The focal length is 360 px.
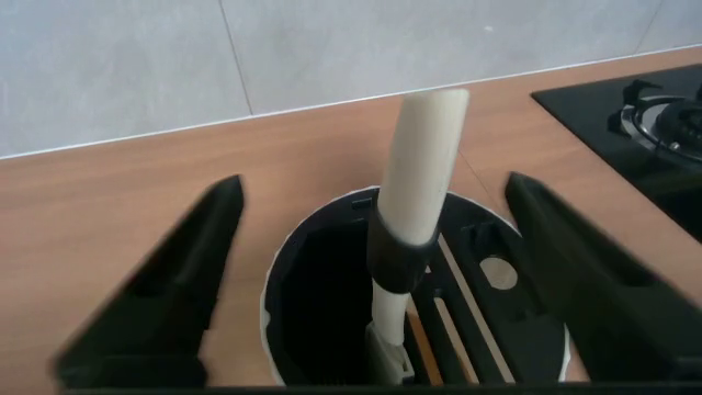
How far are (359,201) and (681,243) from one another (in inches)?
14.72

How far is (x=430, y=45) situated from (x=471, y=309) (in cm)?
60.8

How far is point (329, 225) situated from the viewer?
0.211 m

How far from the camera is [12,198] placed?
50.5cm

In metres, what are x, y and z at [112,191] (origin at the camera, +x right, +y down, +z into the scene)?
(-0.347, -0.013, 0.516)

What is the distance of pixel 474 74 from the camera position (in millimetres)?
737

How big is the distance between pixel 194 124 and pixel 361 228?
567 millimetres

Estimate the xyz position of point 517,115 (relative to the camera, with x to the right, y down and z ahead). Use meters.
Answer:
(0.282, -0.143, 0.603)

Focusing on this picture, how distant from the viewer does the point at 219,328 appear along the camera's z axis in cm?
36.8

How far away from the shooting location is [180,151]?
58.2cm

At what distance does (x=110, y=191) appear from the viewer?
51.6cm

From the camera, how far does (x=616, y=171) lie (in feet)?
1.478

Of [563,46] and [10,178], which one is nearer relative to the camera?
[10,178]

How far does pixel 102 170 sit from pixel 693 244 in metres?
0.780

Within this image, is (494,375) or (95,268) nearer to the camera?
(494,375)

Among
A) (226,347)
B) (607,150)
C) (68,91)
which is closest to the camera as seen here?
(226,347)

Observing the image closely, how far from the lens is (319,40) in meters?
0.612
